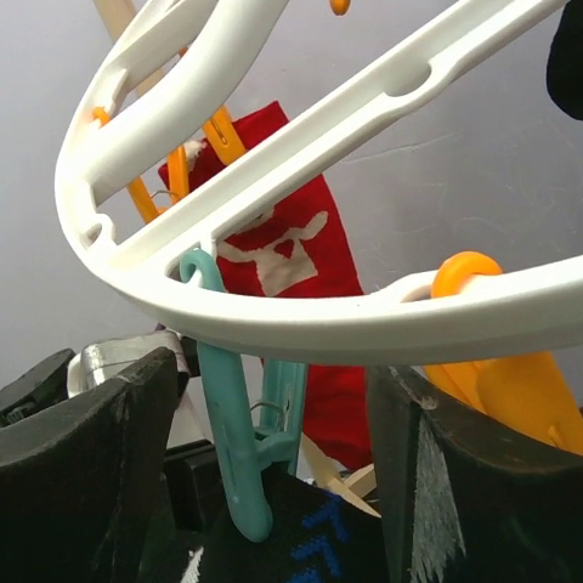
Should the operator aim the camera further right or left to frame the orange clip at column 514, row 388 in the middle? -> Right
In the camera view, is neither 'the gripper is right of the orange clip at column 514, row 388' nor 'the orange clip at column 514, row 388 is left of the gripper' false? -> No
If the two objects were slid sideways until they lined up along the camera's line of sight, which would be blocked from view, the red sock at column 284, row 260 or the orange clip at column 514, row 388? -> The red sock
Would a camera move just long enough to touch the orange clip at column 514, row 388 be too short to touch the red sock at column 284, row 260? -> Yes
Working up from the photo's lower edge, would the red sock at column 284, row 260 be met sooner than the teal clip at column 253, row 448? -> No
